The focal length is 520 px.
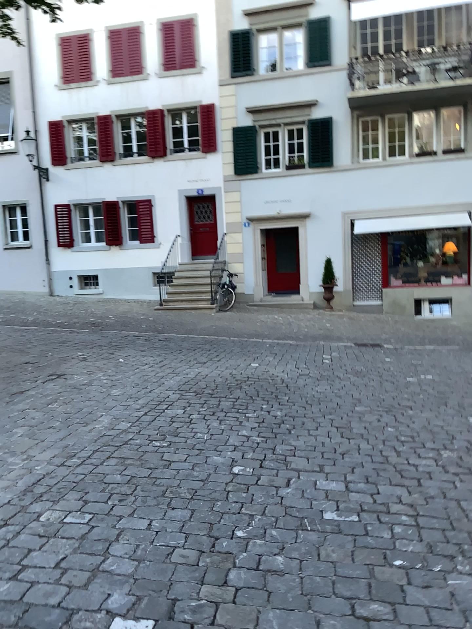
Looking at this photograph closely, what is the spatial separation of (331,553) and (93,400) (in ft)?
10.2

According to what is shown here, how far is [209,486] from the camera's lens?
310cm

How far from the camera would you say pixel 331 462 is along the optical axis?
3.51 m

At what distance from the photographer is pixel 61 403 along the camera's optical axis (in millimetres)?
4852

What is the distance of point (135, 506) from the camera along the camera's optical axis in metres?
2.84

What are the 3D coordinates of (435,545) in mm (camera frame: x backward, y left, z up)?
(-2461, -939, -1116)

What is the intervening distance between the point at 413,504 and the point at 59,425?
2.75 m

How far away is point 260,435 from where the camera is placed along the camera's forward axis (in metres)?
4.08

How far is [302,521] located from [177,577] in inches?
29.9

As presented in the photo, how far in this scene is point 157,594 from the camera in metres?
2.08

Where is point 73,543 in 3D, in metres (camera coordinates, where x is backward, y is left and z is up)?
(-2.46, 0.76, -1.11)

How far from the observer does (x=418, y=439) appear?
12.9 ft

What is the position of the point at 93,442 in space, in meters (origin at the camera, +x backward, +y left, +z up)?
(-3.84, 1.04, -0.99)

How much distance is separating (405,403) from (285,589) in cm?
320

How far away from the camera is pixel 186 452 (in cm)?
367

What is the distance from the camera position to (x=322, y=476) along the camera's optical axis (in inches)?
128
